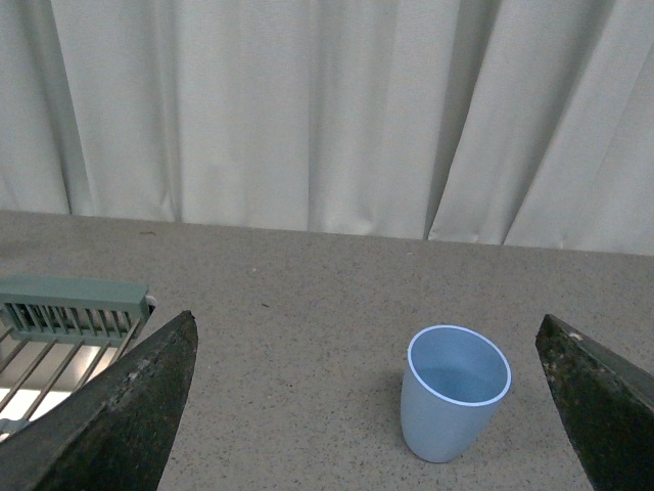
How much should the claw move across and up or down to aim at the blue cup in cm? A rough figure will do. 11 centimetres to the right, then 21 centimetres down
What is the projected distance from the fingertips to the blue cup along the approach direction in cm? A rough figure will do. about 18 centimetres
